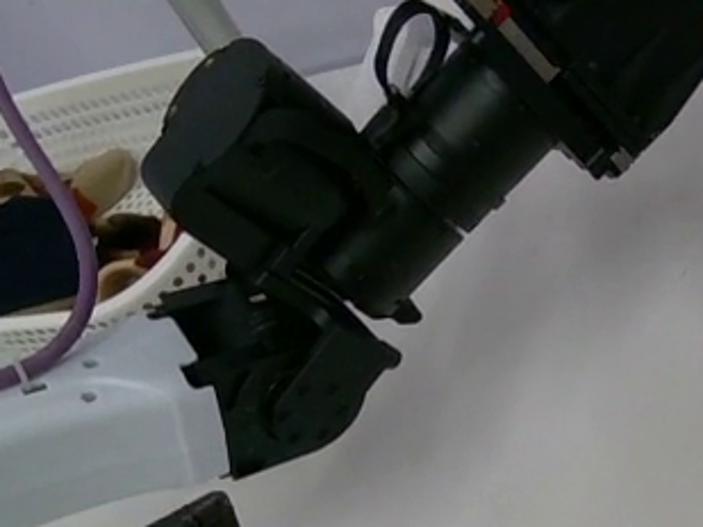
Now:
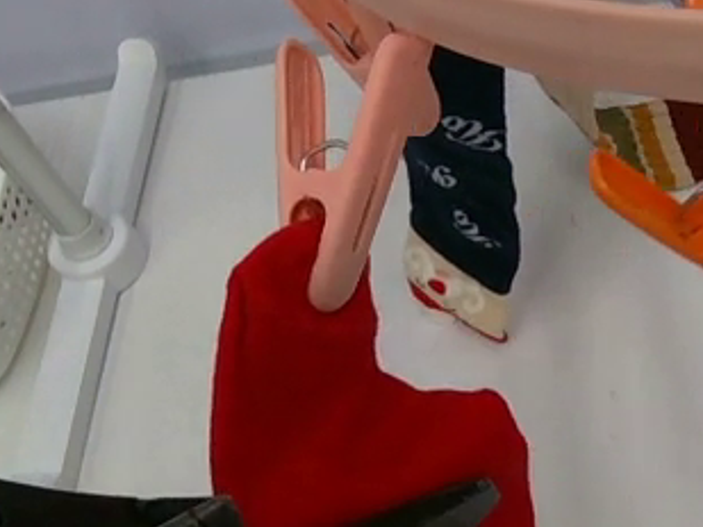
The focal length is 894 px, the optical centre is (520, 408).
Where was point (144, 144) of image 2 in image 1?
hidden
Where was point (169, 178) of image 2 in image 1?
hidden
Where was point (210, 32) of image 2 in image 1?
out of view
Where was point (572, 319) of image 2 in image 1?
out of view
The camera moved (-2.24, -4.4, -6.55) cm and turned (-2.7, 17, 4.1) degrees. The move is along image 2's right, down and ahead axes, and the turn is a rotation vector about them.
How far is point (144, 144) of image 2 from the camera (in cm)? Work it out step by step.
Same point in image 1: hidden, so can't triangulate
Depth by eye ≈ 64.3 cm
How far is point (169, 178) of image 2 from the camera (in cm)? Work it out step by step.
Same point in image 1: hidden, so can't triangulate
Depth by eye ≈ 63.7 cm
